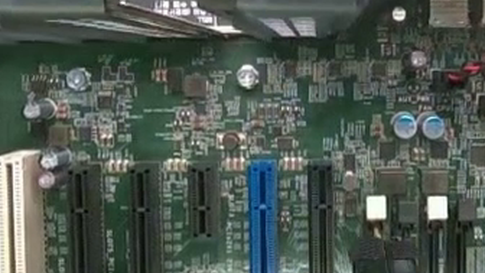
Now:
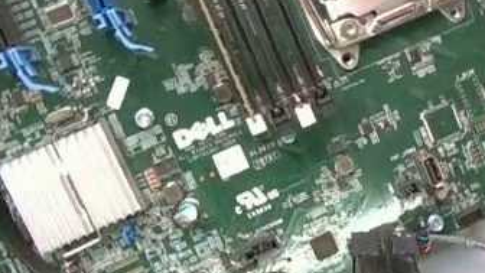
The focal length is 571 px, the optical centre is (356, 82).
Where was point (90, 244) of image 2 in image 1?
out of view
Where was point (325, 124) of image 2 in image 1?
out of view
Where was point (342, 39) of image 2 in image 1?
out of view
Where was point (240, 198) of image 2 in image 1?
out of view
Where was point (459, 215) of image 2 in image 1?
out of view
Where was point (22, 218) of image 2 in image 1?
out of view
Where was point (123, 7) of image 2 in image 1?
out of view
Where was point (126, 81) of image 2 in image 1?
out of view
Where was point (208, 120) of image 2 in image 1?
out of view
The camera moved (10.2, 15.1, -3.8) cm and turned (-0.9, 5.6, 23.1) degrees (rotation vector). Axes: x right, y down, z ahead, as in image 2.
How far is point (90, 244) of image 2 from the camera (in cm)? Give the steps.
Match in image 1: out of view, so can't triangulate
Depth by eye ≈ 23.9 cm
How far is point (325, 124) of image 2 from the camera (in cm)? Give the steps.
Match in image 1: out of view, so can't triangulate
Depth by eye ≈ 26.2 cm
